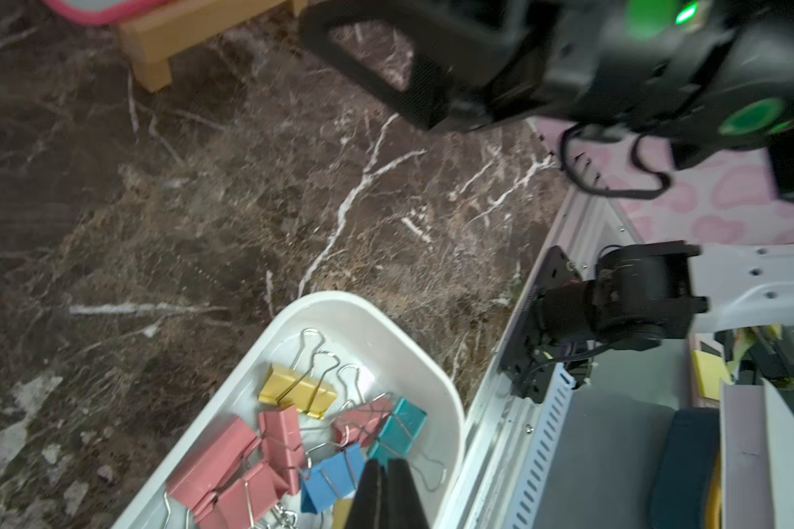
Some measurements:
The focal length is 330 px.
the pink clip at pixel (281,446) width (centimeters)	2.7
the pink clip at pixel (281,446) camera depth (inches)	8.5
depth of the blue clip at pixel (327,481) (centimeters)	22.0
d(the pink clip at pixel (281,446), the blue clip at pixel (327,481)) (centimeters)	3.8
